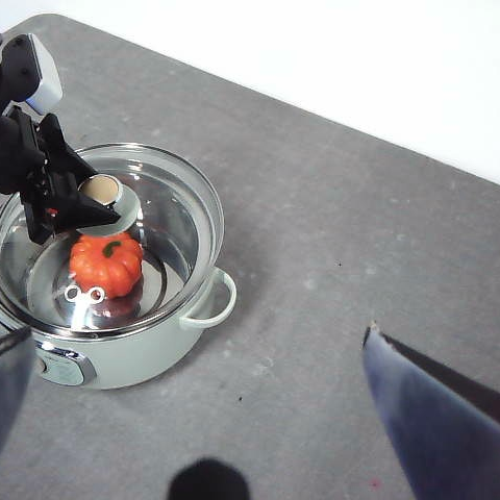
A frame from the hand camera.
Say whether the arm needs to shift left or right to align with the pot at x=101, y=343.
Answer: Left, I think.
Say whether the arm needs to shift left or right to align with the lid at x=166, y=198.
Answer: Left, I think.
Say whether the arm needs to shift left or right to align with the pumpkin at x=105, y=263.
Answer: Left, I think.
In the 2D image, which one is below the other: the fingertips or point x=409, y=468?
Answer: Point x=409, y=468 appears below the fingertips in the 2D image.
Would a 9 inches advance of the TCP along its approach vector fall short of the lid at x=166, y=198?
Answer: yes
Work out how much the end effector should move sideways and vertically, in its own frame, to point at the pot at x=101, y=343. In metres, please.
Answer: The sideways and vertical offset from the gripper's axis to the pot at x=101, y=343 is 0.088 metres left and 0.158 metres down.
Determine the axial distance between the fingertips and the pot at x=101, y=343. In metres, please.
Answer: Estimated 0.245 metres.
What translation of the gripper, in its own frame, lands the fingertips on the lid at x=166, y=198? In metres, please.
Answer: Using the gripper's own axes, the move from the fingertips to the lid at x=166, y=198 is 0.040 metres left, 0.071 metres down and 0.415 metres forward.
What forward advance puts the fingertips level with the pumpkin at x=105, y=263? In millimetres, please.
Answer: It's 347 millimetres.
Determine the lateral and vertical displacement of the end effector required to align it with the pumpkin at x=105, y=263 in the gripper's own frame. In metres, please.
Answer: The gripper should go 0.101 metres left and 0.123 metres down.
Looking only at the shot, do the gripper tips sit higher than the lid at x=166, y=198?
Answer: No.
